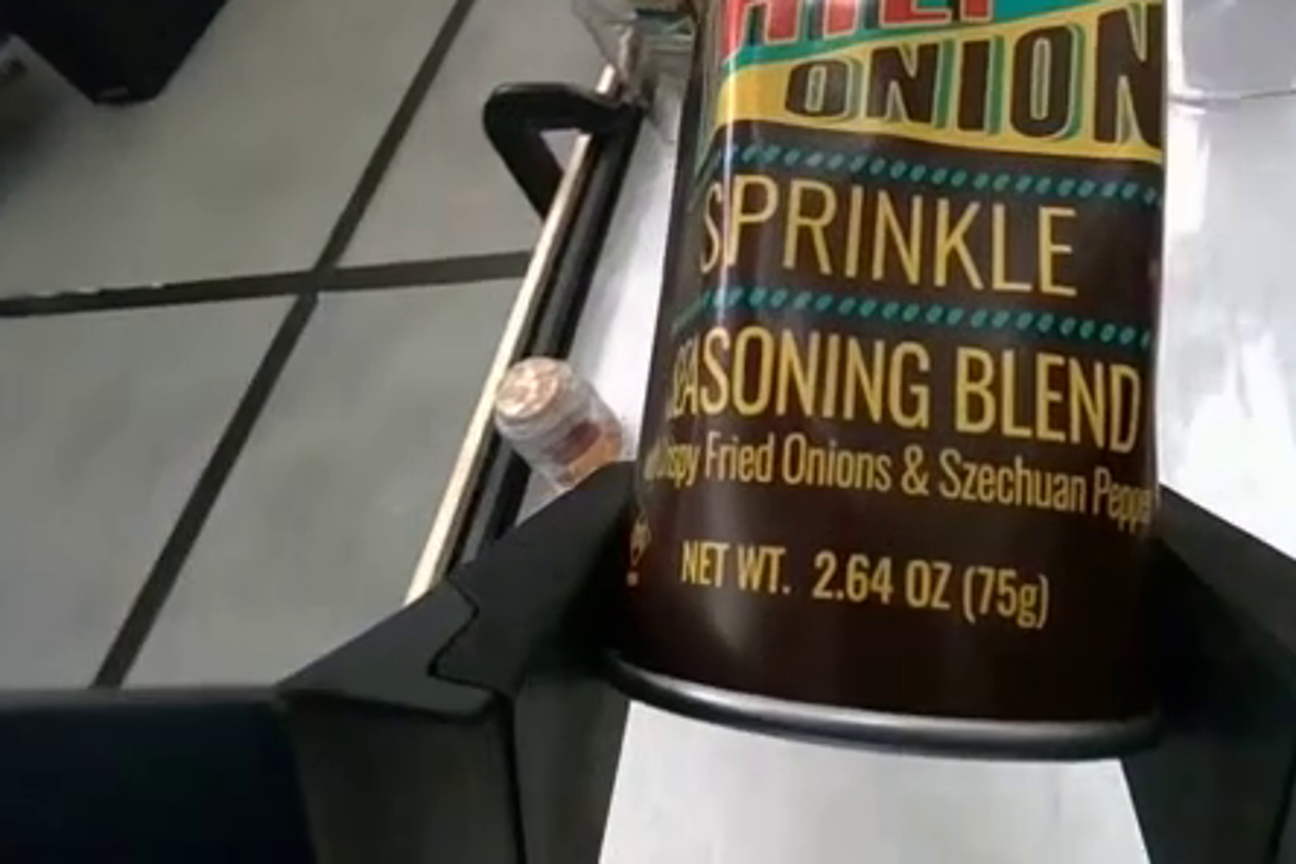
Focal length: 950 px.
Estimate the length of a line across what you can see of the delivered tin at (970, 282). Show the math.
Real size ≈ 4.2 cm
Opposite edges: (667, 277), (1157, 286)
Size in the image = √((1157 − 667)² + (286 − 277)²) = 490 px
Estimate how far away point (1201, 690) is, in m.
0.074
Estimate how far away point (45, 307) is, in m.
2.368
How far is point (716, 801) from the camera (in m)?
0.325
